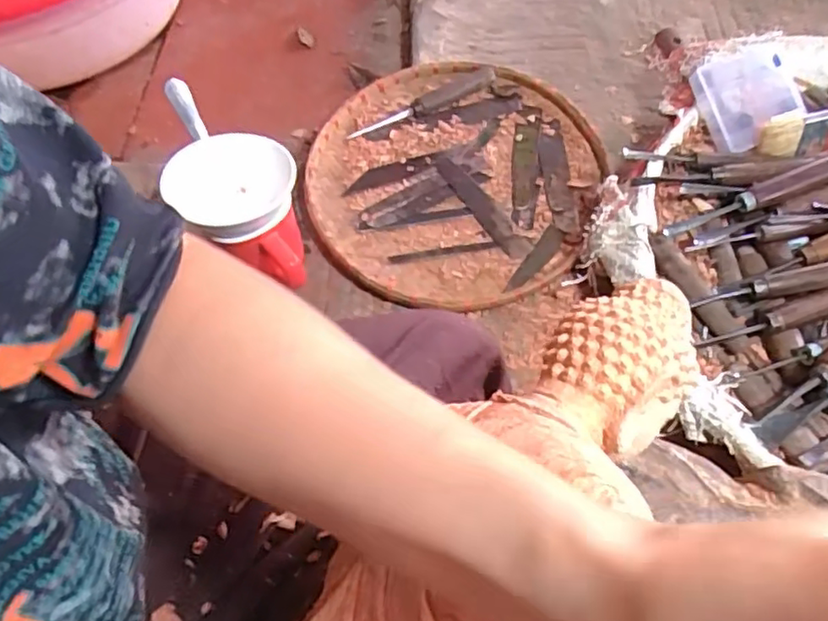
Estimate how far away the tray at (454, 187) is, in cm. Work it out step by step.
Edges: (303, 172), (609, 172)
Real span ≈ 31.4 cm
Apparent span = 609 − 303 = 306 px
Focal length ≈ 630 px
Depth = focal length × real span / apparent span = 630 × 31.4 / 306 = 64.6 cm
